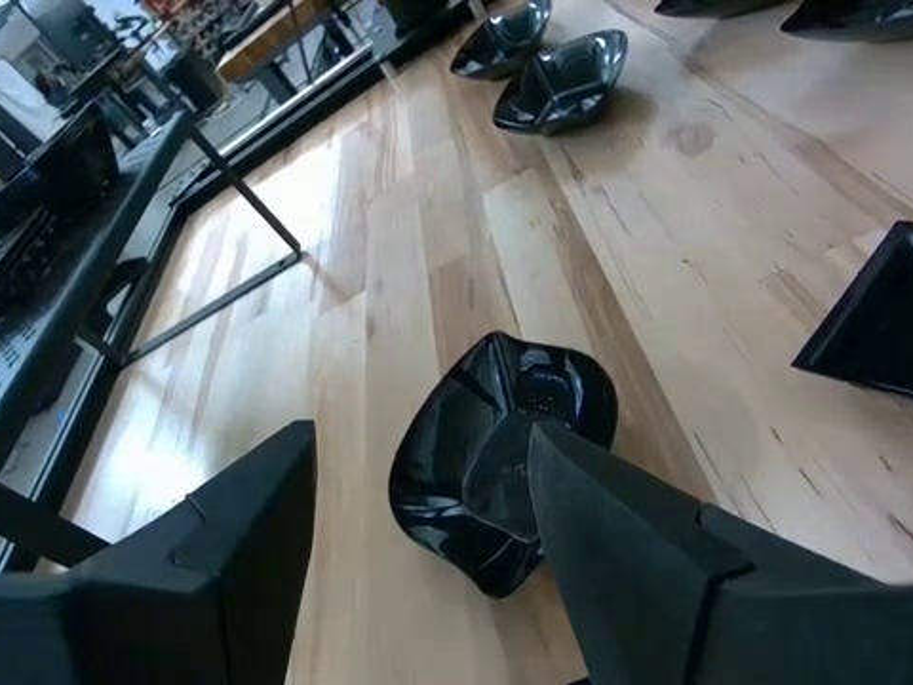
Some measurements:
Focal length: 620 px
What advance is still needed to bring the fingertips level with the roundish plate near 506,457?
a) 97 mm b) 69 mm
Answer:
a) 97 mm
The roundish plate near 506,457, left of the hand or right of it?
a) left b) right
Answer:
b) right
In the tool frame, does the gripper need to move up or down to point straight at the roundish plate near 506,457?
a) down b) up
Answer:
a) down
